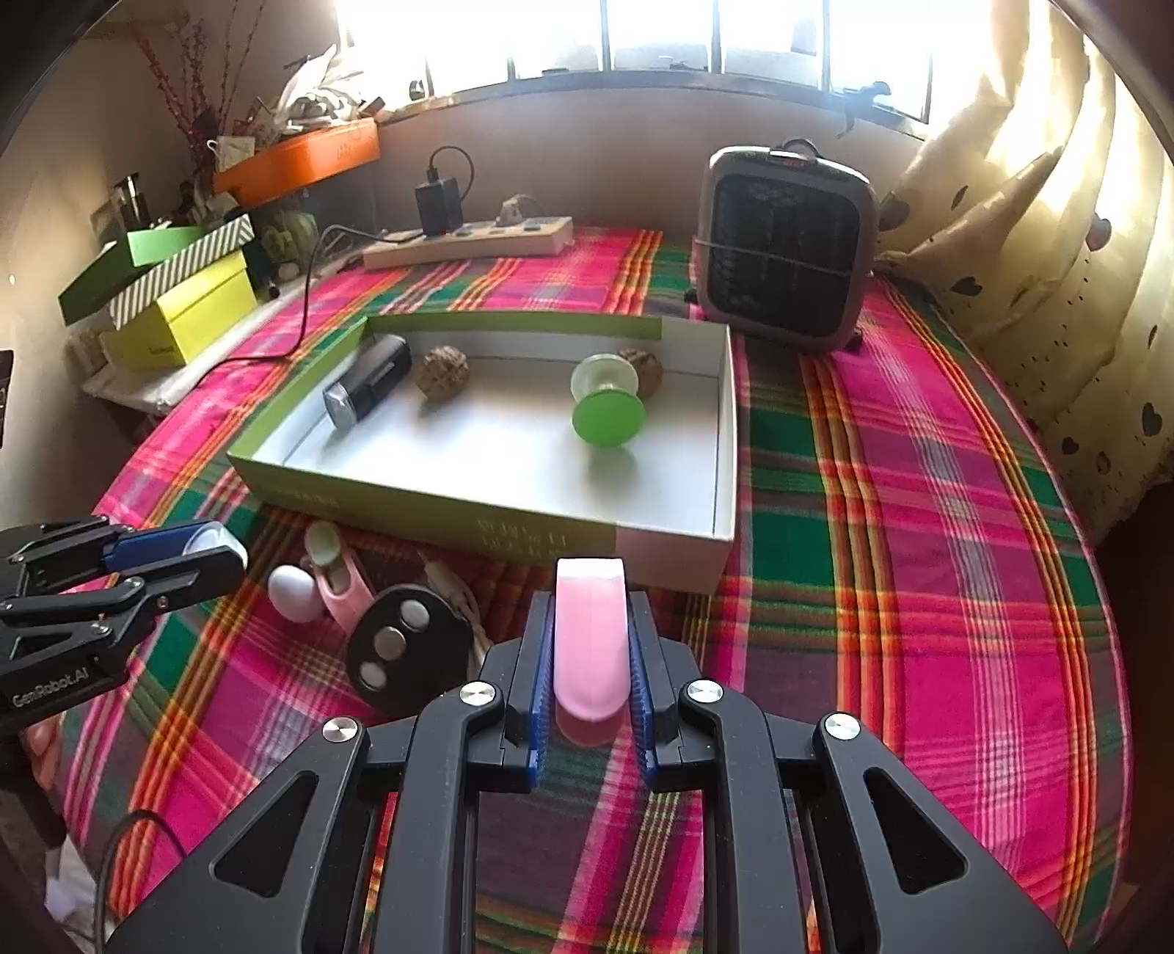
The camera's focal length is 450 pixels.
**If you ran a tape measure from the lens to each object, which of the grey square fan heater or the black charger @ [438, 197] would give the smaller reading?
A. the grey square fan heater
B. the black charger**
A.

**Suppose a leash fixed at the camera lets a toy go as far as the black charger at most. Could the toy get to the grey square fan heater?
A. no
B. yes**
B.

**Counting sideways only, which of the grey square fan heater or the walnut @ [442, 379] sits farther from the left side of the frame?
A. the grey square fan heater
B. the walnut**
A.

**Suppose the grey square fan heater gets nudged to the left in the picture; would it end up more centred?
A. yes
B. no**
A.

